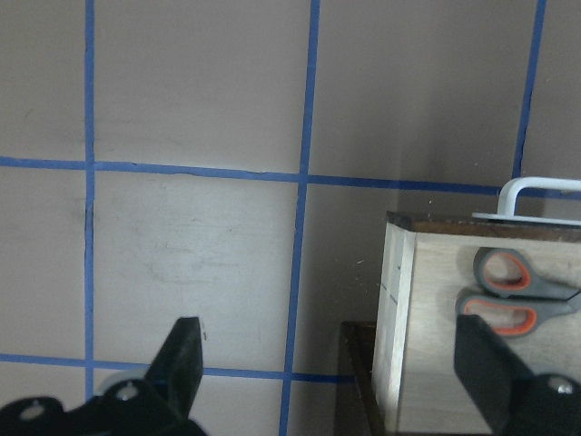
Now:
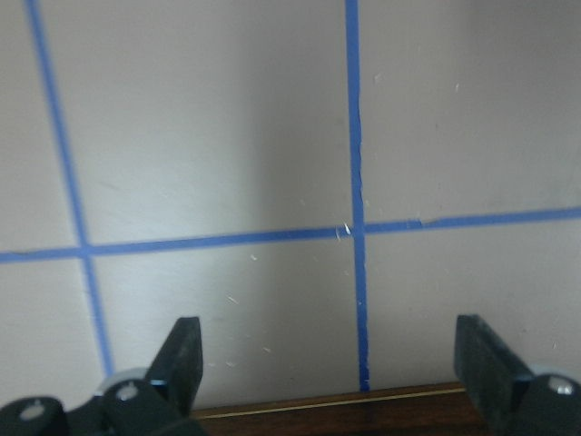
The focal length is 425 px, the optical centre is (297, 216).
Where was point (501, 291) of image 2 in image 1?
out of view
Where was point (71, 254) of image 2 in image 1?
[292, 180]
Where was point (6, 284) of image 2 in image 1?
[236, 197]
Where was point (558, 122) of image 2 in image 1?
out of view
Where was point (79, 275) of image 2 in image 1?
[294, 197]
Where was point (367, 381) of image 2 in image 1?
hidden
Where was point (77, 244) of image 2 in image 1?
[299, 173]
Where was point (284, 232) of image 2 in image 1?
[457, 186]
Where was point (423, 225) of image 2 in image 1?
[562, 195]
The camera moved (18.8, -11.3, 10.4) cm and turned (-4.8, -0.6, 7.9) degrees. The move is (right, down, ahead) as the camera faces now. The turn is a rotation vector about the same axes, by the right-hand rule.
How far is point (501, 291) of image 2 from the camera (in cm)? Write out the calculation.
Match in image 1: out of view, so can't triangulate
Estimated depth ≈ 38.5 cm
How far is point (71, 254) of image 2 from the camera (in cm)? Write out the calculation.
Match in image 1: (292, 180)
Lens distortion: small
Without the rotation = (292, 180) rotated by (4.8, 0.6, -7.9) degrees = (289, 145)
Parallax in x = 289 − 71 = 218 px
Pixels from centre = 289 − 297 = -8 px
Depth = (focal length × move right − pixels from centre × move ahead) / parallax = (425 × 18.8 − (-8) × 10.4) / 218 = (7990 − (-83.2)) / 218 = 8073.2 / 218 = 37.0 cm
